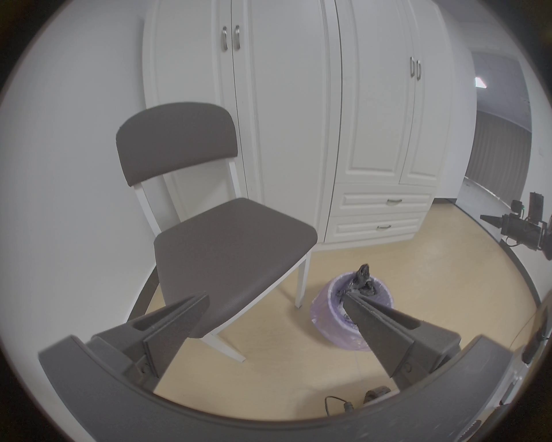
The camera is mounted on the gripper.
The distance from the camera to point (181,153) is 38 centimetres.
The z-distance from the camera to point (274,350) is 47 centimetres.
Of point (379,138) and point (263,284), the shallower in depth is point (263,284).
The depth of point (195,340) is 49 centimetres.
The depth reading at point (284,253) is 33 centimetres.
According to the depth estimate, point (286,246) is 35 centimetres from the camera.
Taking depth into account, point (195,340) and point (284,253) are 60 centimetres apart.
